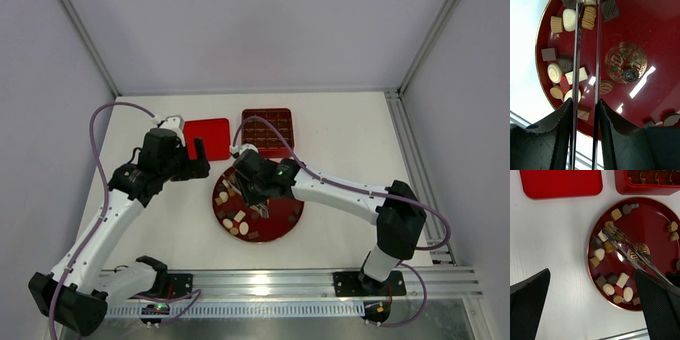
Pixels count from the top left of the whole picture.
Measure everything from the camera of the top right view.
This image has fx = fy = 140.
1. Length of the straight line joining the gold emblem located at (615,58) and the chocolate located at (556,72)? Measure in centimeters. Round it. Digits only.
11
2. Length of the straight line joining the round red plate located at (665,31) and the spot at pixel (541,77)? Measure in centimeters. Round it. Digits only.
21
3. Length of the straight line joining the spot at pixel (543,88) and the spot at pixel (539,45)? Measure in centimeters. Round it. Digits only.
7
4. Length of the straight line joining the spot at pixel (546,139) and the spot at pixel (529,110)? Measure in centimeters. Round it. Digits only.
28
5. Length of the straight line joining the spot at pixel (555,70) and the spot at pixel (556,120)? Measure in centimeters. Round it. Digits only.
17
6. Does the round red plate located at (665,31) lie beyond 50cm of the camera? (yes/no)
no
